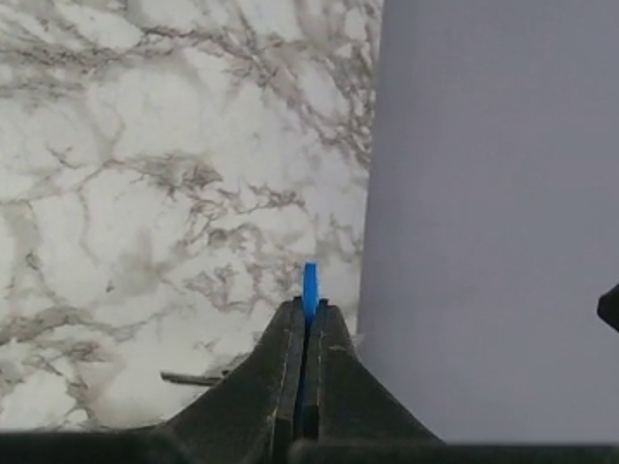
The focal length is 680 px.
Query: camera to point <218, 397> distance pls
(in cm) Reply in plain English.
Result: Around 9 centimetres.
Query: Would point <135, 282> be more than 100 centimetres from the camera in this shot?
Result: no
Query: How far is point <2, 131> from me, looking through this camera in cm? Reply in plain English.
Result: It's about 42 centimetres away.
